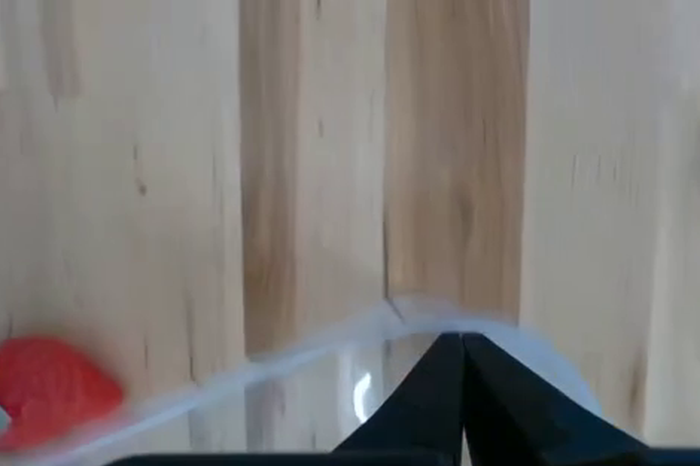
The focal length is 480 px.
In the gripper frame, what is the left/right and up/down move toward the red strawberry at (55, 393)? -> Left: 11.7 cm / down: 2.7 cm
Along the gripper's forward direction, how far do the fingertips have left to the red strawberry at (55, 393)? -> 2.1 cm
